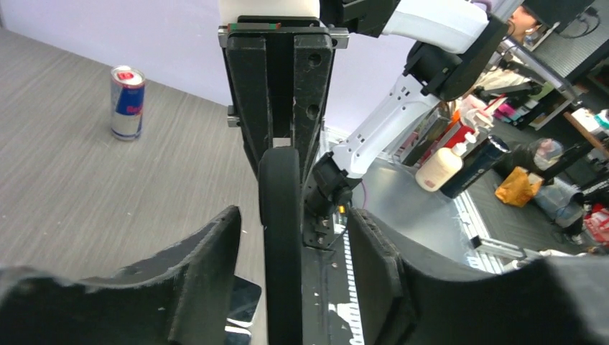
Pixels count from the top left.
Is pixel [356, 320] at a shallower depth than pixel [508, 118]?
Yes
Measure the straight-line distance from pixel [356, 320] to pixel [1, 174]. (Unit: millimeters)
617mm
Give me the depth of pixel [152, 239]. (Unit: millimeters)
497mm
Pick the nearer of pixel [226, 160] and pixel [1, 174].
Pixel [1, 174]
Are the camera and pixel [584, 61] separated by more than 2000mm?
Yes
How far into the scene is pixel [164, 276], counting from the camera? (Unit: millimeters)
67mm
